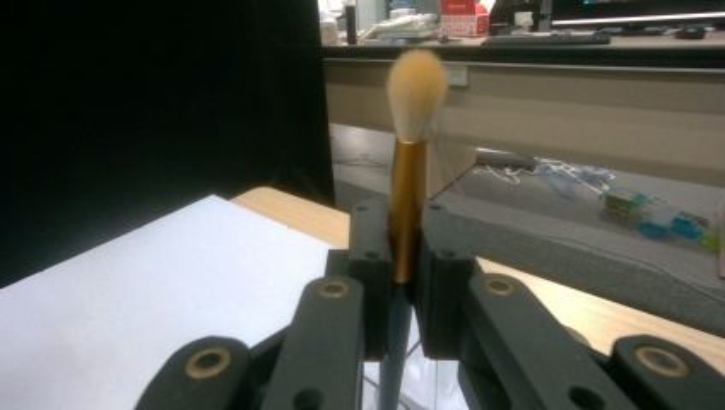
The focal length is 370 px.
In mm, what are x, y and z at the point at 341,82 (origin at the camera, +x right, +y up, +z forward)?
(-107, 615, 1872)

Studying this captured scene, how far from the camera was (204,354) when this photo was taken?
5.6cm

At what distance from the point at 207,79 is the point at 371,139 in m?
1.60

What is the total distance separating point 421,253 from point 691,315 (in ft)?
4.97

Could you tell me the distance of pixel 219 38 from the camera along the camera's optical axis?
3.985 feet

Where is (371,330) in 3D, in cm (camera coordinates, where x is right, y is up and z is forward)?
(0.2, -2.7, 8.0)

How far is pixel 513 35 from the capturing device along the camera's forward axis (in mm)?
1595

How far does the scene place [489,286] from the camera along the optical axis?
72 millimetres

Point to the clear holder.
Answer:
[428, 385]

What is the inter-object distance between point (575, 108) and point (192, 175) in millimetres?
1336

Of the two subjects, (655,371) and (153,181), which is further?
(153,181)

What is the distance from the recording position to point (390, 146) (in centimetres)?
253.9

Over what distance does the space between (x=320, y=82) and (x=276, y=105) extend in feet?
0.71

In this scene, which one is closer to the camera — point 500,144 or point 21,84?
point 21,84

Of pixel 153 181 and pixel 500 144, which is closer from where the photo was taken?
pixel 153 181

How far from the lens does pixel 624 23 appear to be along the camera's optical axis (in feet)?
4.59

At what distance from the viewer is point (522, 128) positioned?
1.45 m

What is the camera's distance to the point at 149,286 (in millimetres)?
426
